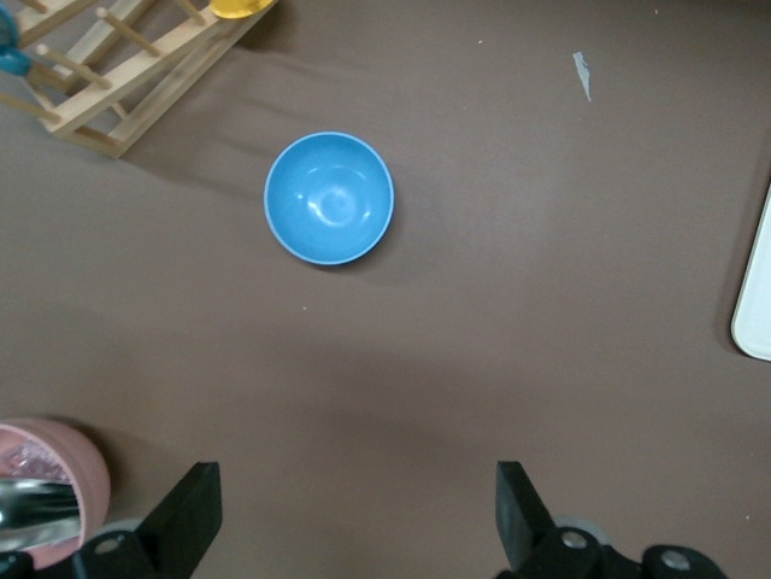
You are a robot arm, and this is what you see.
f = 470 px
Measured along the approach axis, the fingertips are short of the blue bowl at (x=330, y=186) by 36.3cm.
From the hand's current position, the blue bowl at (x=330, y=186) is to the left.
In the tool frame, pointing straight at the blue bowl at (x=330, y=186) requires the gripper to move up.
